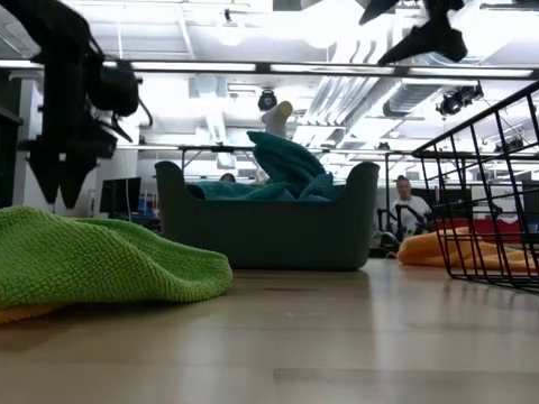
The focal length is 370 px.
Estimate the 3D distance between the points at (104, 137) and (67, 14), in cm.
17.6
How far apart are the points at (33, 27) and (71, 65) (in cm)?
7.4
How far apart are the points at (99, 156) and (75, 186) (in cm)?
7.2
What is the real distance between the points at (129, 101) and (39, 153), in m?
0.157
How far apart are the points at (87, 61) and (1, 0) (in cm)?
12.4
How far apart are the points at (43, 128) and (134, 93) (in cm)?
14.2
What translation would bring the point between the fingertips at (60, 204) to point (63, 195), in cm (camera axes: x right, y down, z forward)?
2.0, -1.3, -3.0
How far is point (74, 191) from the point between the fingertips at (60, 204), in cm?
4.4
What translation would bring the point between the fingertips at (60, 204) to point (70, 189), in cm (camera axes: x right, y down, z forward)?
2.9, -2.3, -2.9
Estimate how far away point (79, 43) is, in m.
0.520
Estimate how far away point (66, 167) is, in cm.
51.0
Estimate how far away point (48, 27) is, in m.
0.499
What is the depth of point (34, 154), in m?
0.560
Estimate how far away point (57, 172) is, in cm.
50.9
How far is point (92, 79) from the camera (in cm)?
55.9
